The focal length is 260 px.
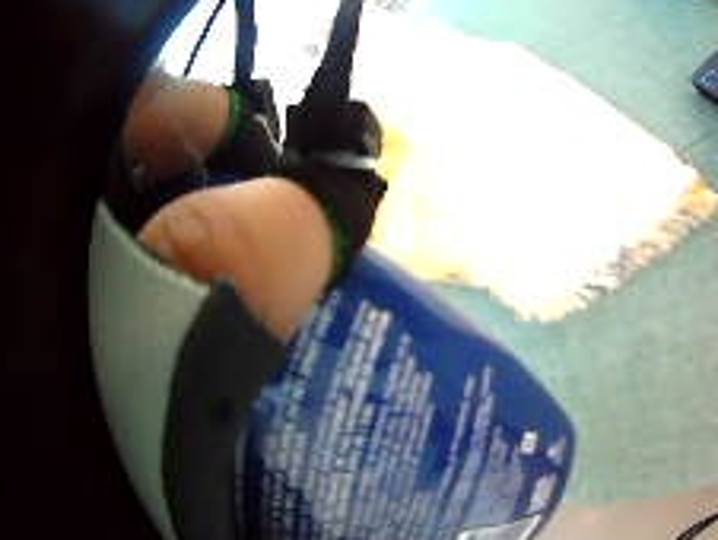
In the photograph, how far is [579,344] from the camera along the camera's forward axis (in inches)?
3.87

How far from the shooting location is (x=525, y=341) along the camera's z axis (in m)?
0.128

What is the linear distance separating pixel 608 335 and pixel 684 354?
4.6 centimetres

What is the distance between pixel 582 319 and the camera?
0.097 m

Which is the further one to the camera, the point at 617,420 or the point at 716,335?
the point at 617,420

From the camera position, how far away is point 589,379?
3.62 inches

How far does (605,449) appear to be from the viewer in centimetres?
7.8

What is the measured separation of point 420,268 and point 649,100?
197 millimetres

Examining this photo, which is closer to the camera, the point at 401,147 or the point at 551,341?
the point at 551,341

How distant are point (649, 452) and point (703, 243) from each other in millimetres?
128

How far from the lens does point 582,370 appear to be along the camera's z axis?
9.6cm

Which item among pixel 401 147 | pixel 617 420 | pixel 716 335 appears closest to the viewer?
pixel 716 335

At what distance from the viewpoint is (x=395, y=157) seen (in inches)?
8.93

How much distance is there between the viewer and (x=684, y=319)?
0.160 feet

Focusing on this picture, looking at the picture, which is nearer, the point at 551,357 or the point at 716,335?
the point at 716,335

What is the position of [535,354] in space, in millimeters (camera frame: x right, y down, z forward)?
(98, 52, 122)

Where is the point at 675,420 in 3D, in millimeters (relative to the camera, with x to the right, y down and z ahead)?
(144, 87, 44)

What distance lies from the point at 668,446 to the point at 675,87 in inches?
9.28

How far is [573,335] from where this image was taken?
0.102 metres

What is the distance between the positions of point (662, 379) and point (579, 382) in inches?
1.93

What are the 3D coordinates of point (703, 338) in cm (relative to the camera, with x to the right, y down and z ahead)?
(15.0, 3.6, 3.8)

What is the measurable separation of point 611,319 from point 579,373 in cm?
3.7

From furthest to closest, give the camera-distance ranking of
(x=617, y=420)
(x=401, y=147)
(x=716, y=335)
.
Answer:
(x=401, y=147), (x=617, y=420), (x=716, y=335)
